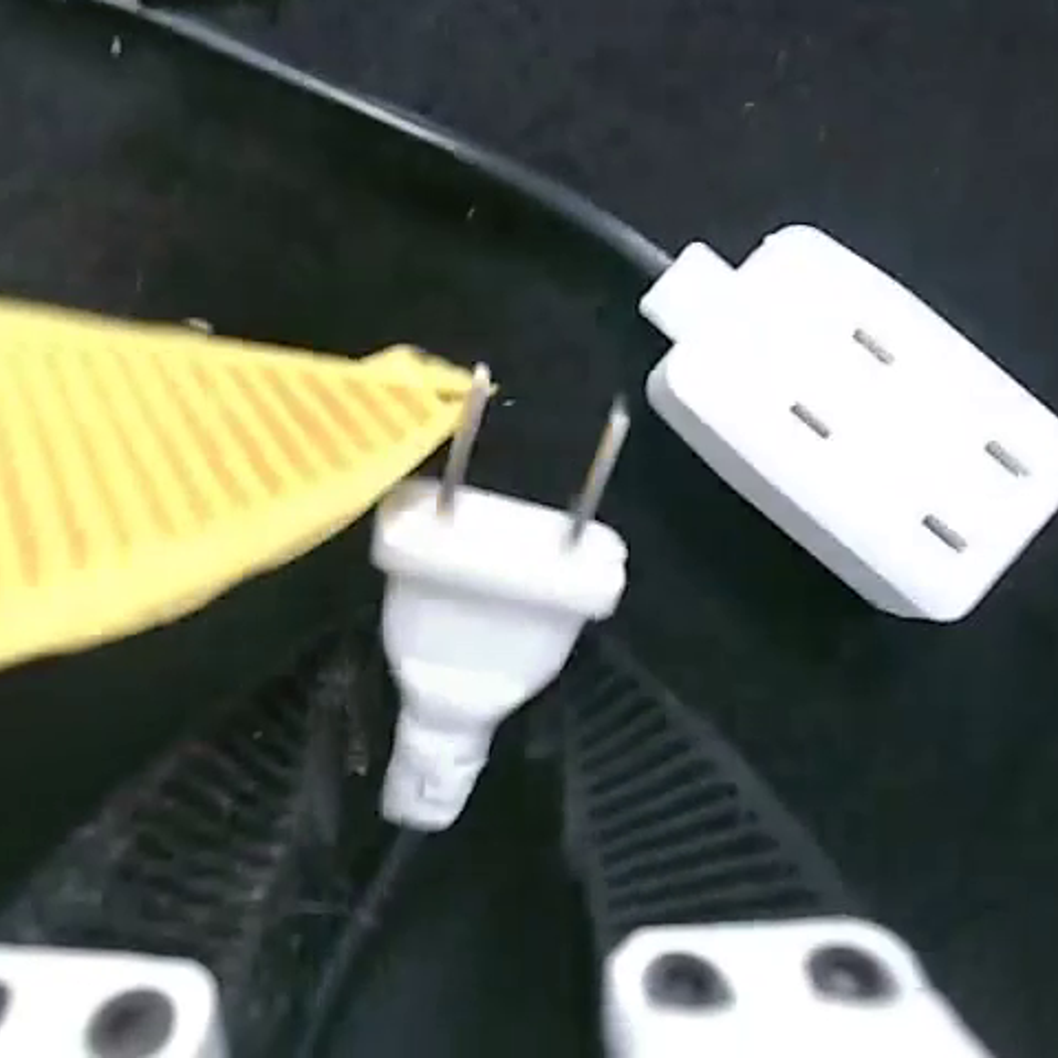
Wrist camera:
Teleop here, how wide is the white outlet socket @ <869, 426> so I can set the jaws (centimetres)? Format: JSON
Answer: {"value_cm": 3.2}
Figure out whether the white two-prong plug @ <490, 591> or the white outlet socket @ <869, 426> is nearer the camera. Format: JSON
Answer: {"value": "white two-prong plug"}
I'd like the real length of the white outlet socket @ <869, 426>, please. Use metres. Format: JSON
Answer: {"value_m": 0.057}
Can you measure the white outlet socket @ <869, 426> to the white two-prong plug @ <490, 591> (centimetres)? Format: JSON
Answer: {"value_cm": 5.7}
